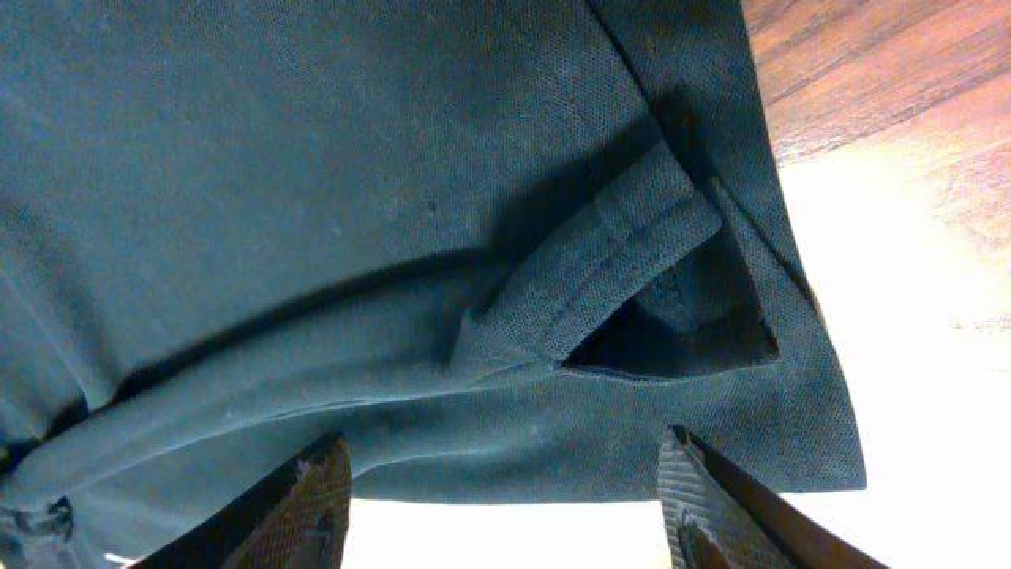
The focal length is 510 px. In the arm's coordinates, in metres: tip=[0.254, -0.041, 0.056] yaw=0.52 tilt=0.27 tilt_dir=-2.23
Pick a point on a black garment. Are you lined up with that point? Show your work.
Black garment: at (376, 228)
Where the gripper would land: (536, 358)
Error right in the picture: about -0.058 m
Error up in the picture: about 0.012 m
Picture right, in the arm's axes = (cos(yaw), sin(yaw)) = (cos(0.52), sin(0.52)) = (0.868, 0.497)
Picture up, in the arm's axes = (-sin(yaw), cos(yaw)) = (-0.497, 0.868)
Move = error right * picture right + error up * picture up = -0.058 * (0.868, 0.497) + 0.012 * (-0.497, 0.868) = (-0.056, -0.018) m
Target = tip + move = (0.254, -0.041) + (-0.056, -0.018) = (0.198, -0.059) m
Length of the move = sqrt((-0.056)^2 + (-0.018)^2) = 0.059 m
Lined up (within 0.02 m)? 0.059 >= 0.02, so no
